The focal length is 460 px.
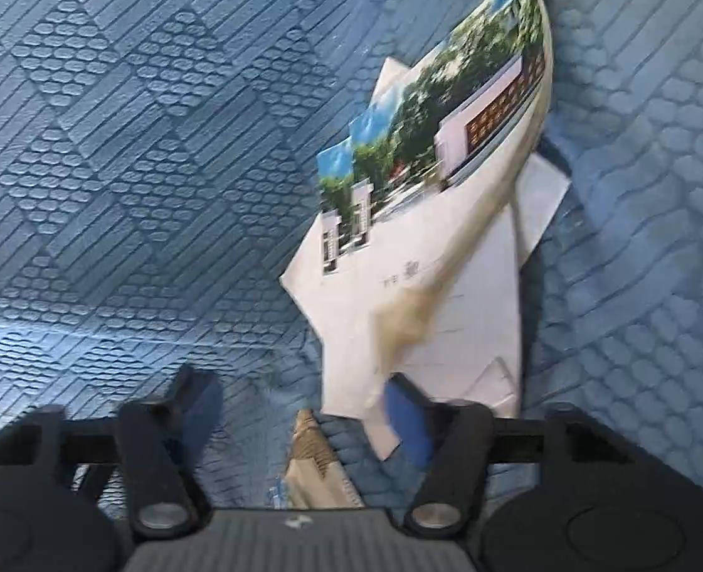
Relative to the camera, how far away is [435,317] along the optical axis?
0.687 ft

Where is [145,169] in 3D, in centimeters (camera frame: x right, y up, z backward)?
(-13.9, 8.0, -28.7)

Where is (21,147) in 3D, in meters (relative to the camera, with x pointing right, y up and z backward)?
(-0.219, 0.093, -0.243)

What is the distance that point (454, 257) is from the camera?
201mm

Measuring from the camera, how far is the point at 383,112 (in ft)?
0.838

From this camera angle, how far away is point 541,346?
0.516ft

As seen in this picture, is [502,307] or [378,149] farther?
[378,149]

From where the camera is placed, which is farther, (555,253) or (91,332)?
(91,332)

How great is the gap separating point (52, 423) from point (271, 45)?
28.6 centimetres

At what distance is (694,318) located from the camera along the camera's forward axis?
10.5 centimetres

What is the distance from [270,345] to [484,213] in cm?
24.9

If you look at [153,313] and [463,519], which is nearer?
[463,519]

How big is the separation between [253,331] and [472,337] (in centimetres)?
21.0

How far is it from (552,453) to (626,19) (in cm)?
14.1

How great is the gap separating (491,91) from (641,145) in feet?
0.253

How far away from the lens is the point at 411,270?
229 millimetres

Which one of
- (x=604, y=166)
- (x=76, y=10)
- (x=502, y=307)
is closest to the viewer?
(x=604, y=166)

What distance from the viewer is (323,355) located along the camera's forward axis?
0.305m

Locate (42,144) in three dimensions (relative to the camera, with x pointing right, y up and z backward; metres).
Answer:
(-0.204, 0.095, -0.249)

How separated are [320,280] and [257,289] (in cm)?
6.3

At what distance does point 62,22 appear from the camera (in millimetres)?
222

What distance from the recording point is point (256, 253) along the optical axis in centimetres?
34.5

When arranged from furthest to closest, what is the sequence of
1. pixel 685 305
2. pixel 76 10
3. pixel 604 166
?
pixel 76 10 > pixel 604 166 > pixel 685 305
